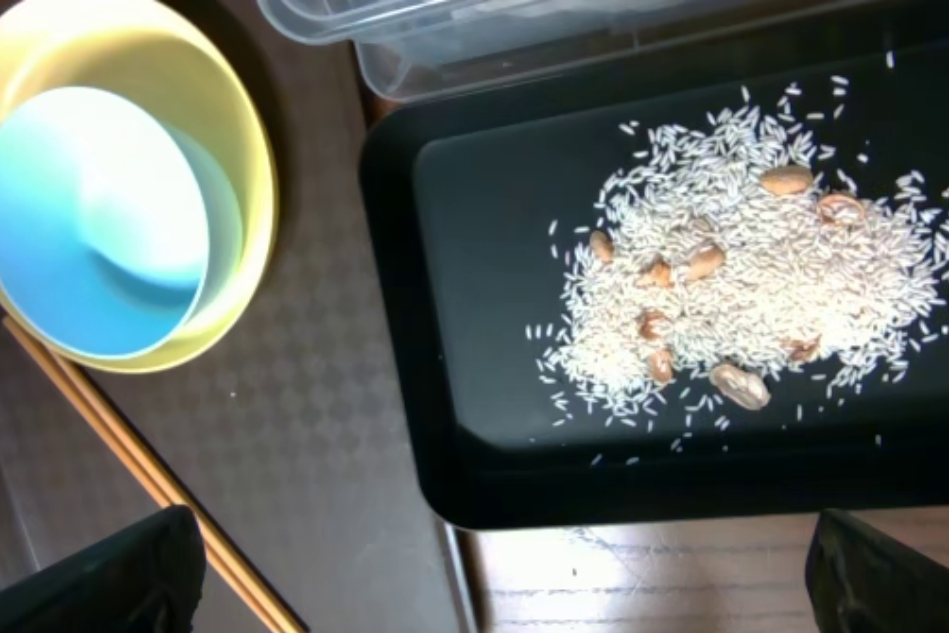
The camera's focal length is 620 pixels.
To line the hand up with the black tray @ x=492, y=161, how far left or right, and how far up or down?
[A] 0.4 centimeters left; 2.8 centimeters down
[B] 0.4 centimeters left; 2.8 centimeters up
Answer:
B
Which way, and how far, should the hand shift sideways to be centered on the blue bowl @ x=93, y=220?
[A] 21.3 centimeters left
[B] 21.3 centimeters right
Answer:
A
In gripper terms, how much left/right and up/down until the tool tip points at the yellow plate @ x=118, y=46?
[A] 18.8 centimeters left; 7.7 centimeters down
[B] 18.8 centimeters left; 7.7 centimeters up
[C] 18.8 centimeters right; 7.7 centimeters up
[D] 18.8 centimeters right; 7.7 centimeters down
Answer:
B
Do you know how far the fingertips are from the brown tray @ x=269, y=422?
[A] 15.3 centimeters
[B] 26.6 centimeters
Answer:
B
What is the depth gap between the gripper fingertips and the yellow plate @ x=118, y=46, along the approach direction only?
[A] 25.8 centimeters
[B] 12.9 centimeters
Answer:
A
